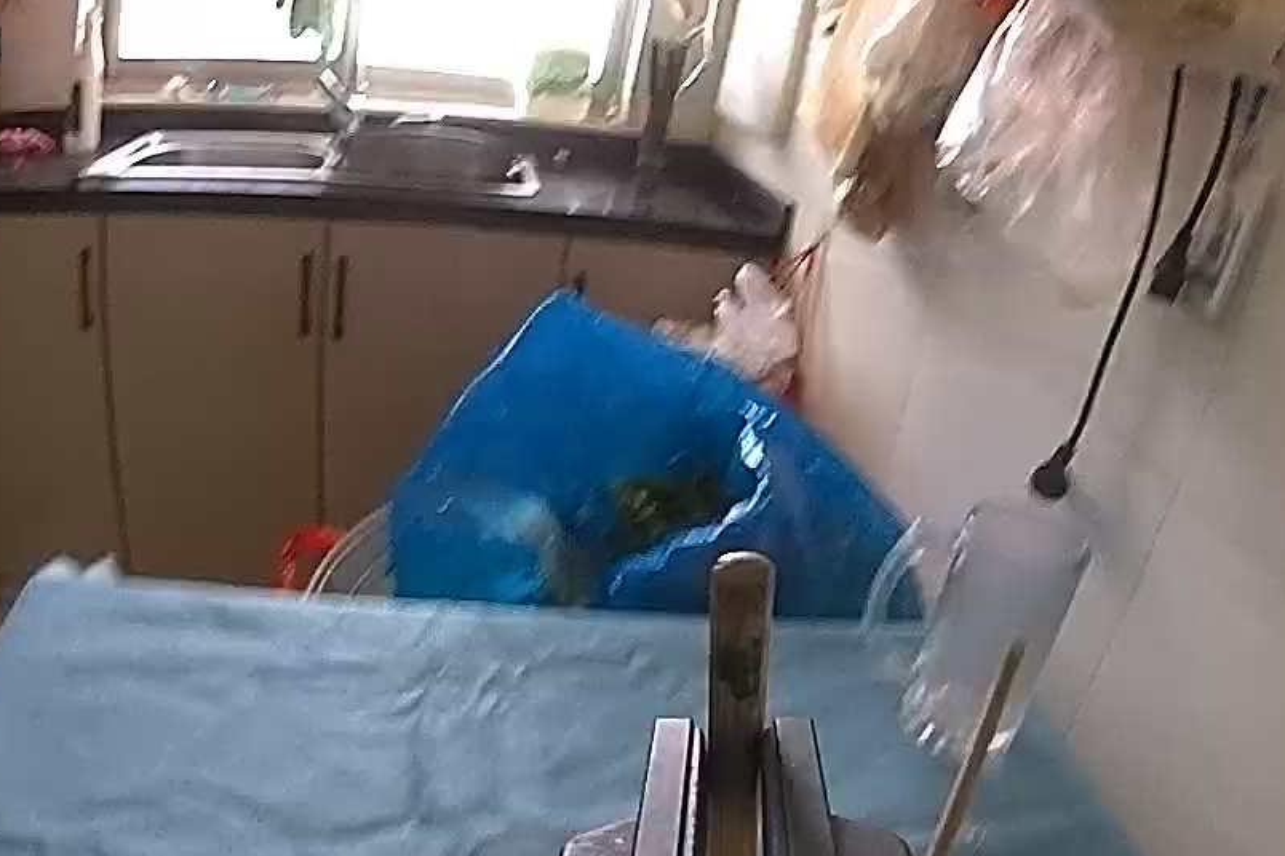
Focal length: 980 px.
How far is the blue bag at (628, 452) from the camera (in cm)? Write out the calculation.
True size ≈ 38.6 cm
Opposite edges: (429, 442), (850, 465)
Size in pixels = sqrt((850 - 429)^2 + (465 - 442)^2) = 422 px
Depth = focal length * true size / size in pixels = 980 * 38.6 / 422 = 89.6 cm
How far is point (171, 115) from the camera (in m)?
1.614
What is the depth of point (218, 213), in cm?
128.3
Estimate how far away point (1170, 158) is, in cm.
68.7
